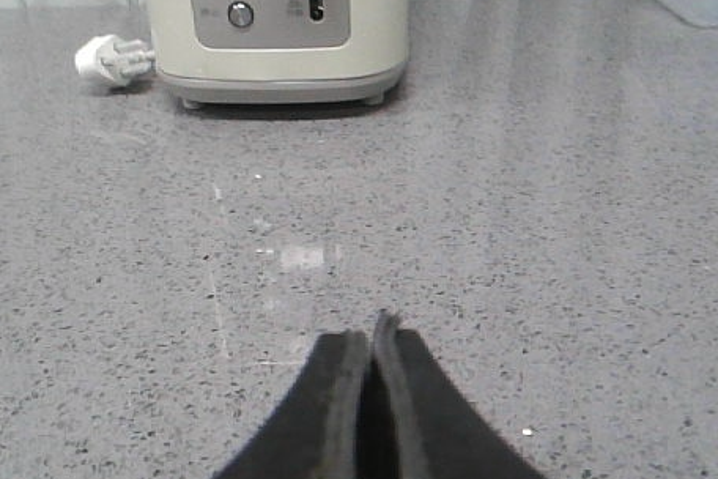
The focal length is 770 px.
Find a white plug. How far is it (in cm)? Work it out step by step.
Position in the image: (111, 63)
Edges: (114, 35), (114, 87)
Span in pixels = 87 - 35 = 52 px
Physical span ≈ 3.3 cm
Depth = focal length * physical span / span in pixels = 770 * 3.3 / 52 = 48.9 cm
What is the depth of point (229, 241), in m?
0.34
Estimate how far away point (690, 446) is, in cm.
23.2
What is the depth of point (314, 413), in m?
0.09
